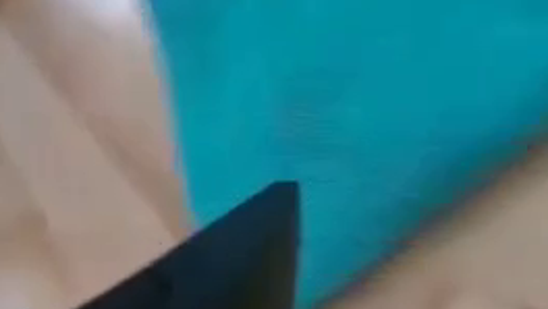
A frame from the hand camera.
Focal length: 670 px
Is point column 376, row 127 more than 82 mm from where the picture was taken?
Yes.
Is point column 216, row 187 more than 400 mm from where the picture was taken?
No.
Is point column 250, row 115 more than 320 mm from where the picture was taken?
No.
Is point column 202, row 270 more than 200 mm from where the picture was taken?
No.
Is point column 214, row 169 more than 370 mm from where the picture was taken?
No.
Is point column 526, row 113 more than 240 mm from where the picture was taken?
No.
